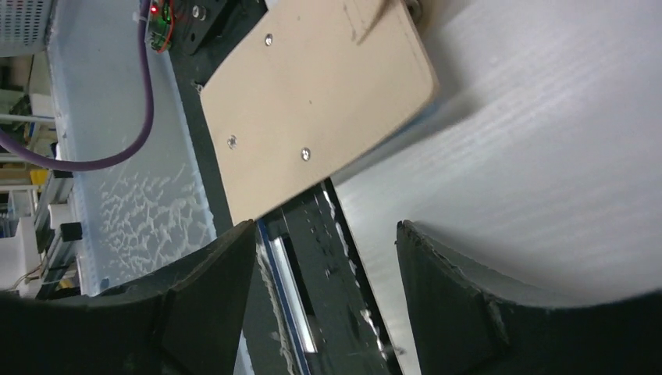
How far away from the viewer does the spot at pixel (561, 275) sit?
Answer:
About 11.4 cm.
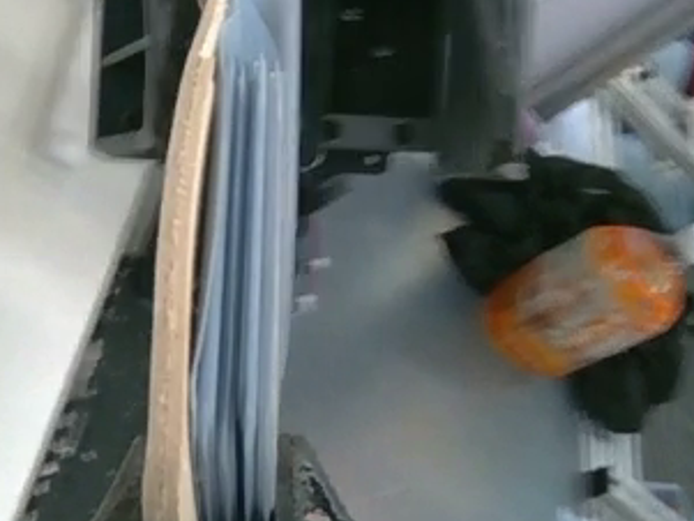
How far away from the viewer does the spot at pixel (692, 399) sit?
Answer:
About 331.1 cm.
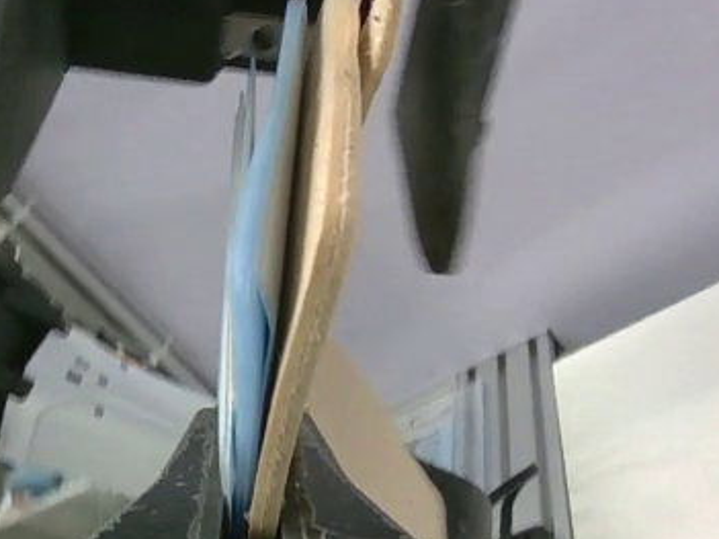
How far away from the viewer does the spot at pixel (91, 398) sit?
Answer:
About 42.2 cm.
